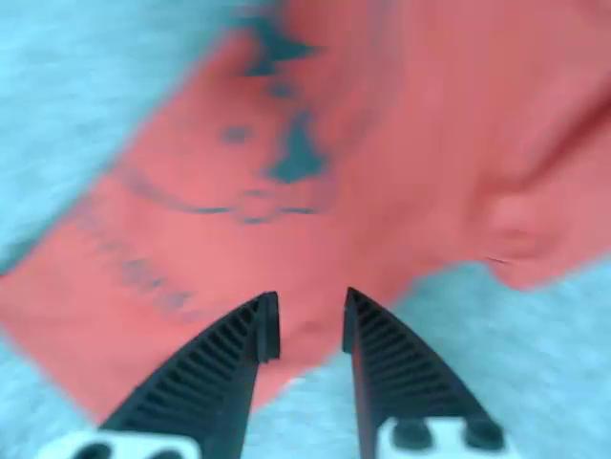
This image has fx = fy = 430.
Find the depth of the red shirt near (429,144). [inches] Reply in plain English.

From the viewpoint of this photo, the red shirt near (429,144) is 8 in away.

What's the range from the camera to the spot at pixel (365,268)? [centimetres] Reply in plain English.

Measured from the camera, the spot at pixel (365,268) is 21 cm away.

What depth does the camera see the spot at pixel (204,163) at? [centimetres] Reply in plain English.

Seen from the camera, the spot at pixel (204,163) lies at a depth of 20 cm.

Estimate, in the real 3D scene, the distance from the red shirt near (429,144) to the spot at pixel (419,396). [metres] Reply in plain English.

distance from the red shirt near (429,144) to the spot at pixel (419,396) is roughly 0.13 m

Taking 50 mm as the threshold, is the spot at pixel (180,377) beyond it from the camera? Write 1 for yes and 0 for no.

1

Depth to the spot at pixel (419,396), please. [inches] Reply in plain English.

In camera coordinates, the spot at pixel (419,396) has a depth of 3 in.

